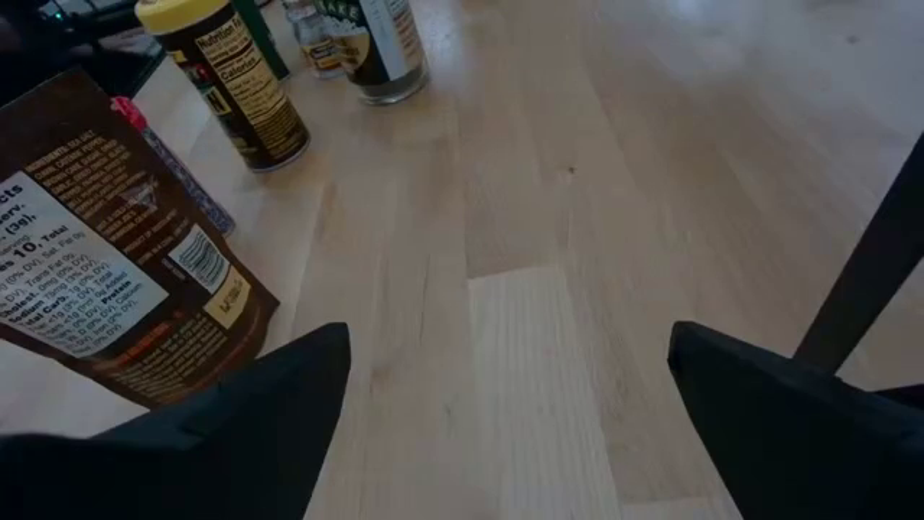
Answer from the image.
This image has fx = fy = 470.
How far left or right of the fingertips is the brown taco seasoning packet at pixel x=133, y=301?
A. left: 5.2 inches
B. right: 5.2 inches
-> A. left: 5.2 inches
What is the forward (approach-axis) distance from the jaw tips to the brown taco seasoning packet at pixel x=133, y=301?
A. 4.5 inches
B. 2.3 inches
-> B. 2.3 inches
